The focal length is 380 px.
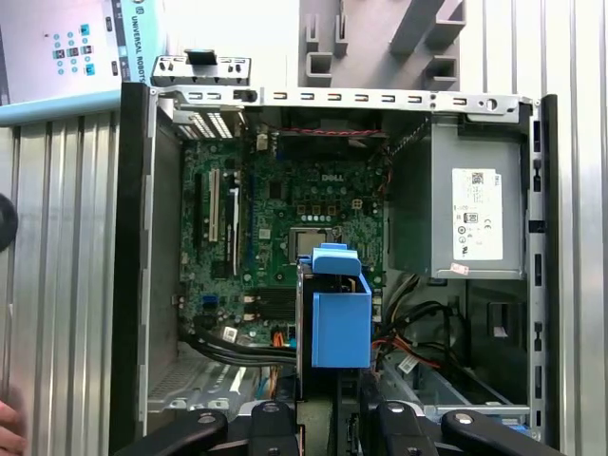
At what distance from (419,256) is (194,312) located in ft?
0.876

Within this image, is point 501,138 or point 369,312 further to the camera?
point 501,138

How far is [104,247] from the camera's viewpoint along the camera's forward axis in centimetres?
46.5

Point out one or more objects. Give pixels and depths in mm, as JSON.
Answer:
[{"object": "grey power supply", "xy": [475, 214], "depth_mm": 318}, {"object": "blue carrier", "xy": [341, 328], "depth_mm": 123}]

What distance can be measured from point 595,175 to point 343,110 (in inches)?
15.31

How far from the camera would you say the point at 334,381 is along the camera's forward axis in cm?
13.0

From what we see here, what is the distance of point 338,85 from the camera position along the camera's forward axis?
47.3 centimetres

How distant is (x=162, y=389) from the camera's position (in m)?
0.347

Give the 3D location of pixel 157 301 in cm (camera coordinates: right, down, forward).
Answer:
(-15.1, 7.1, 38.4)

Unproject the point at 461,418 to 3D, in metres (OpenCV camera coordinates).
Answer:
(0.044, 0.052, 0.104)

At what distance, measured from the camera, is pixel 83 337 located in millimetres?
460

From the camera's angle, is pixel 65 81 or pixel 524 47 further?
pixel 524 47

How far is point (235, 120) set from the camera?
1.246ft

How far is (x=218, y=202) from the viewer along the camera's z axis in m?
0.448

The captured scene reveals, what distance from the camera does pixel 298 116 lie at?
0.316 m

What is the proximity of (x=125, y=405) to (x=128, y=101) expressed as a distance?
0.240m

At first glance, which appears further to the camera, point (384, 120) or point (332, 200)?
point (332, 200)

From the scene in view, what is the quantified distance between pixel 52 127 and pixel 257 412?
50.9cm
